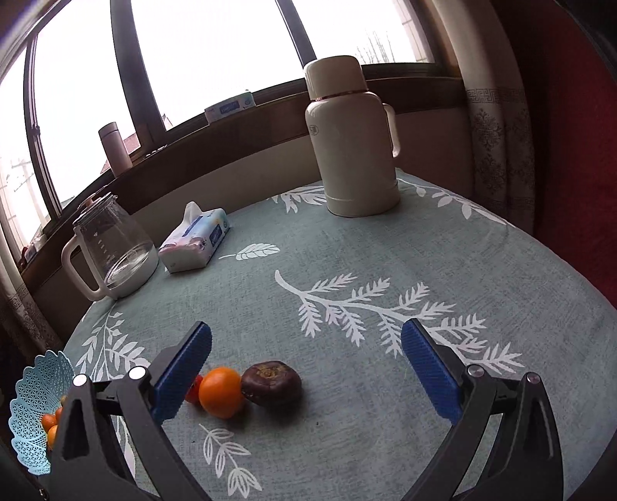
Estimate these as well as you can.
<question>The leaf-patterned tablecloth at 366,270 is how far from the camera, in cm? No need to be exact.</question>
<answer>Around 25 centimeters.</answer>
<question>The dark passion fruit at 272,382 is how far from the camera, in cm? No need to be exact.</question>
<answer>Around 14 centimeters.</answer>
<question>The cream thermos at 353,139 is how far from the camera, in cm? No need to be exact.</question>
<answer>Around 30 centimeters.</answer>
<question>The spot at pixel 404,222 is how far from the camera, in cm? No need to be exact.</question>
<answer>Around 30 centimeters.</answer>
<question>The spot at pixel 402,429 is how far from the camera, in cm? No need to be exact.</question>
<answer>Around 11 centimeters.</answer>
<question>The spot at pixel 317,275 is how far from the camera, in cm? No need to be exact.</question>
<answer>Around 26 centimeters.</answer>
